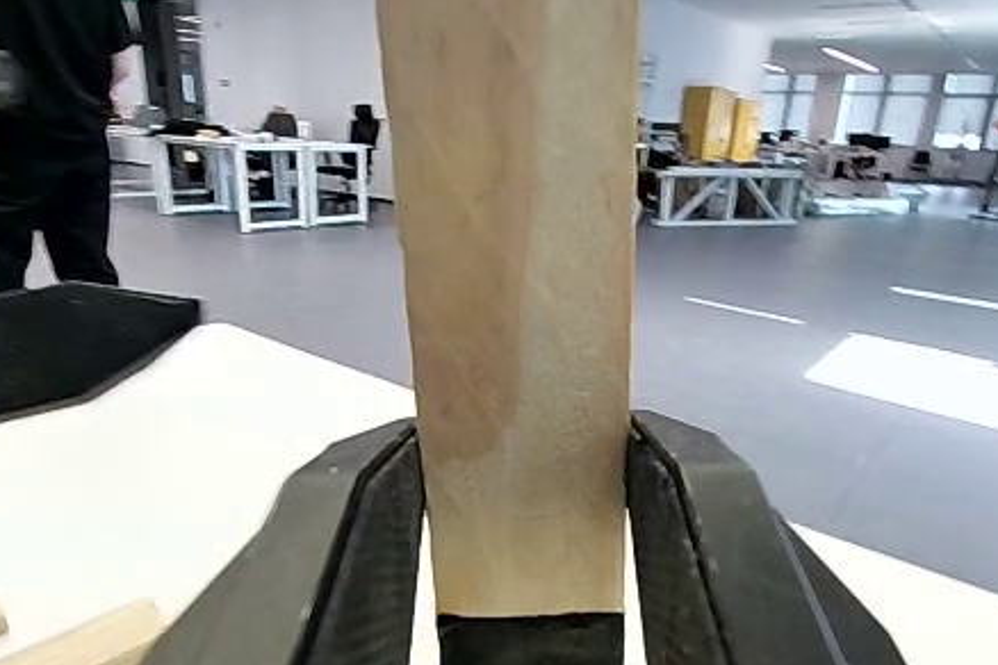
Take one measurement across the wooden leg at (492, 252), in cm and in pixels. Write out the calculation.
Actual size ≈ 2.9 cm
Edges: (404, 252), (632, 252)
Apparent size = 632 - 404 = 228 px
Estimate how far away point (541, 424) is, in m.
0.09
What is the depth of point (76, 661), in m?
0.30
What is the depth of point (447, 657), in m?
0.10
